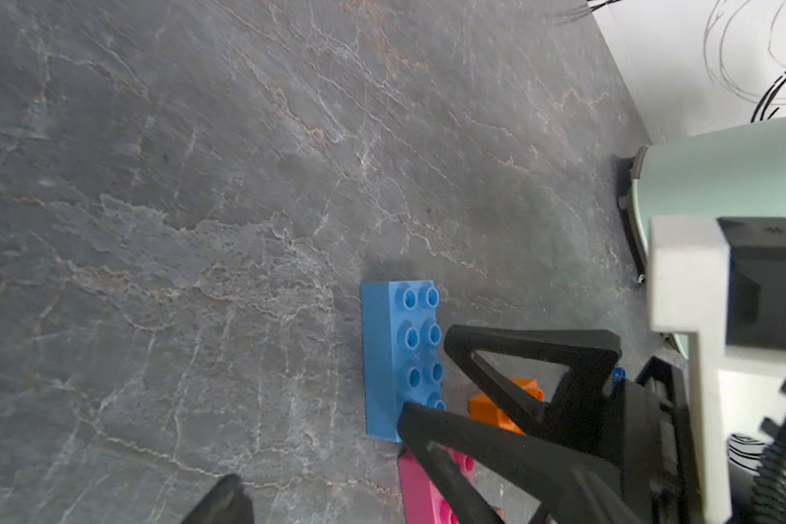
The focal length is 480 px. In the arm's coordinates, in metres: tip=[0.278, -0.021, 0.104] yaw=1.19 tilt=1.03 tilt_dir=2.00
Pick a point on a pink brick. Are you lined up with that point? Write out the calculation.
Pink brick: pixel (431, 517)
Spot straight below the gripper: (179, 423)
Offset right in the picture ≈ 0.109 m
Offset up in the picture ≈ -0.051 m
Picture right, in the arm's axes = (cos(yaw), sin(yaw)) = (cos(1.19), sin(1.19)) = (0.372, 0.928)
Picture up, in the arm's axes = (-sin(yaw), cos(yaw)) = (-0.928, 0.372)
Move = offset right * picture right + offset up * picture up = 0.109 * (0.372, 0.928) + (-0.051) * (-0.928, 0.372) = (0.088, 0.082) m
New position = tip + move = (0.278, -0.021) + (0.088, 0.082) = (0.366, 0.061) m
Distance to move = sqrt(0.088^2 + 0.082^2) = 0.120 m
Lined up (within 0.02 m)? 0.120 >= 0.02, so no
